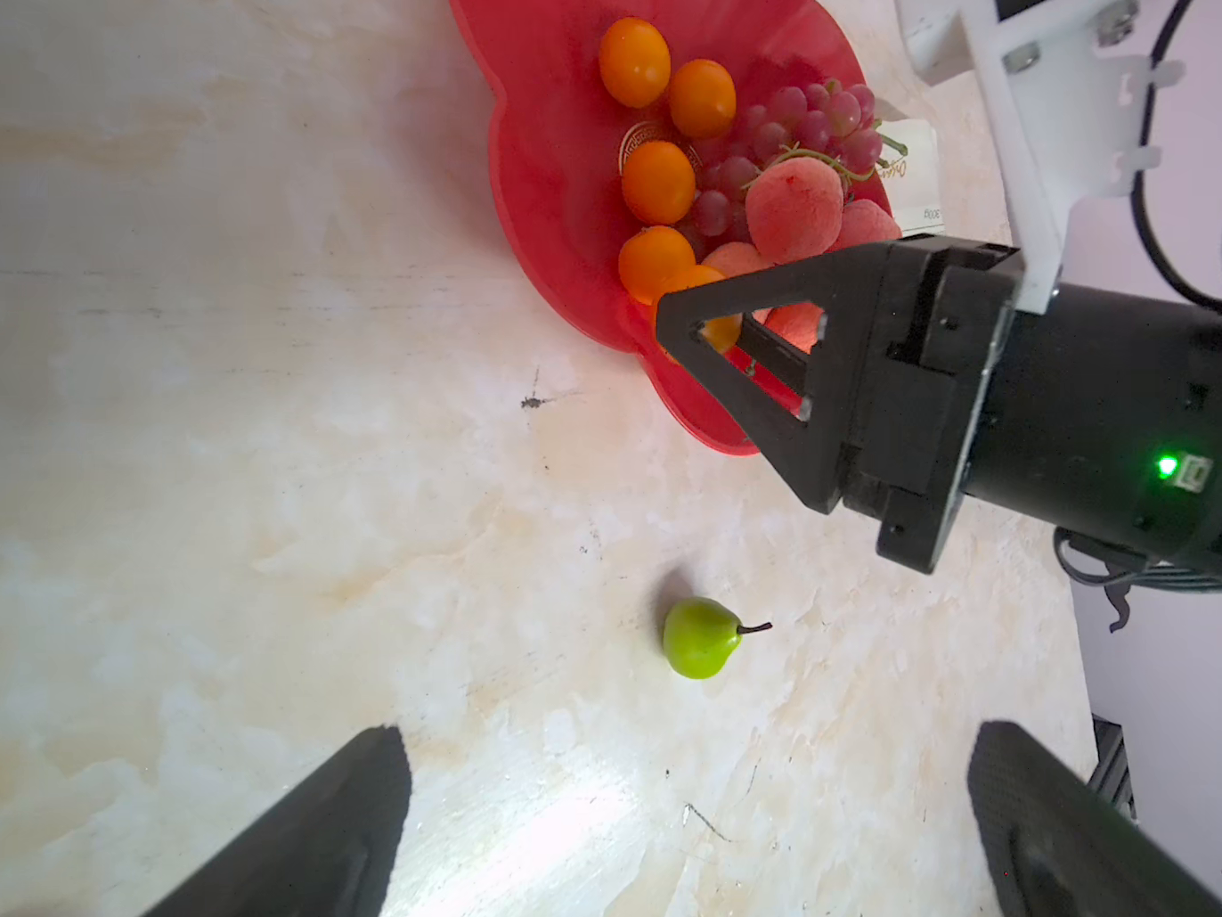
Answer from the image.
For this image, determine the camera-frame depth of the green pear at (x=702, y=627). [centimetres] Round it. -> The depth is 25 cm.
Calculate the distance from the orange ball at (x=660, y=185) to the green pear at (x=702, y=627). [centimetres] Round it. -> ~17 cm
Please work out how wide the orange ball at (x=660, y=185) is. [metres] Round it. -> That'd be about 0.03 m.
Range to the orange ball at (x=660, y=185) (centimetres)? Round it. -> Estimated at 25 cm.
